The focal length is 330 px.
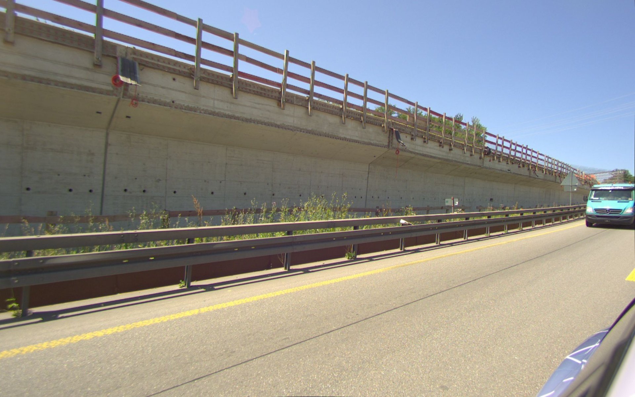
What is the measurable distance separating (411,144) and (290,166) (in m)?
6.33

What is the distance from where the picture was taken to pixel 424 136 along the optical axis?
15.5 metres

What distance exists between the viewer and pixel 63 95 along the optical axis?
6.84m

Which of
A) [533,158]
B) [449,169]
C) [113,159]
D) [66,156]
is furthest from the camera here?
[533,158]

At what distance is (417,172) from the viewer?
17.4m

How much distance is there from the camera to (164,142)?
353 inches

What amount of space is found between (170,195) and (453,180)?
655 inches

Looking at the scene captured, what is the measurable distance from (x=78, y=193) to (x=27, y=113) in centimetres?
189

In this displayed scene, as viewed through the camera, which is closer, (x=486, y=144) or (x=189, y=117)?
(x=189, y=117)

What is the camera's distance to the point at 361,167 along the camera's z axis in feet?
47.1

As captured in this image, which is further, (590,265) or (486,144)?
(486,144)

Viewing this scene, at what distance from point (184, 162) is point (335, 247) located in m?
4.85

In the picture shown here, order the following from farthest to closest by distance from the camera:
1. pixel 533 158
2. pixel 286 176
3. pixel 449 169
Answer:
pixel 533 158
pixel 449 169
pixel 286 176

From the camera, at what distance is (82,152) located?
7780 millimetres

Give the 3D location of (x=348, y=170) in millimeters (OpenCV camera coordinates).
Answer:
(1503, -995, 13865)

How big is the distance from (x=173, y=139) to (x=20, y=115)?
3186 mm

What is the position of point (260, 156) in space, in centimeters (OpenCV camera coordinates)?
(-177, -122, 1098)

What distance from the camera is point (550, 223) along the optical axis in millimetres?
18504

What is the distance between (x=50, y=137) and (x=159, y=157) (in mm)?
2332

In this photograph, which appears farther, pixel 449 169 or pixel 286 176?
pixel 449 169

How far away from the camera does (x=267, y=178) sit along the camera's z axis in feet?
36.9

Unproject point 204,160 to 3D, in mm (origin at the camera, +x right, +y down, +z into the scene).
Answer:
(-3234, -965, 9733)

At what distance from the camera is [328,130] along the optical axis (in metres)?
11.6
